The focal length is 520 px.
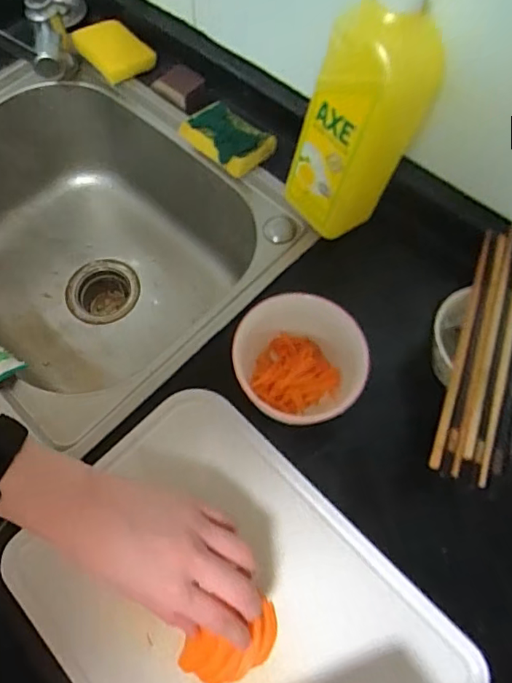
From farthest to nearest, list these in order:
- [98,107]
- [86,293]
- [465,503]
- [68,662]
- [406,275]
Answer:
[86,293] → [98,107] → [406,275] → [465,503] → [68,662]

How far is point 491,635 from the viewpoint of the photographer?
17.13 inches

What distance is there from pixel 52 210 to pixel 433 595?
0.740 m

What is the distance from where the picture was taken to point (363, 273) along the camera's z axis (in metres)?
0.624

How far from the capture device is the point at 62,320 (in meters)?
0.747

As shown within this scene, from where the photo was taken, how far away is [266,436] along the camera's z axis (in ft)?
1.593

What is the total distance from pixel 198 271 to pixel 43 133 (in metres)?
0.312

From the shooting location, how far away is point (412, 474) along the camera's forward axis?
47.2 cm

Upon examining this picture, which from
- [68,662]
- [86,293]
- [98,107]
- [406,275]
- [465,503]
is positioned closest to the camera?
[68,662]

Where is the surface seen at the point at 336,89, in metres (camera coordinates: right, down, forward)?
(0.069, -0.218, 0.444)

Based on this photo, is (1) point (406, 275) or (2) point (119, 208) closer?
(1) point (406, 275)

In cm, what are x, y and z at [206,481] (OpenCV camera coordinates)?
(-4.4, 12.3, 45.9)

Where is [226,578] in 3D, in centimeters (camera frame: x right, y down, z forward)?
(-2.1, 16.5, 36.7)

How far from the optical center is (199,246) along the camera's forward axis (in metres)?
0.767

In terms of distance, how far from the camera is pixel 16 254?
0.793 metres

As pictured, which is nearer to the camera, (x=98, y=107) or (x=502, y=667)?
(x=502, y=667)

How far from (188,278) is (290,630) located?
1.610 feet

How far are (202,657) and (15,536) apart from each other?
7.14 inches

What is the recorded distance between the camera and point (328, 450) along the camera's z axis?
48.8 cm

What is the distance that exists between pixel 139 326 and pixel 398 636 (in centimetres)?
49.7

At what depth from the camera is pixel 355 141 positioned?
462 millimetres

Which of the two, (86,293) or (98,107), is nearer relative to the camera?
(98,107)
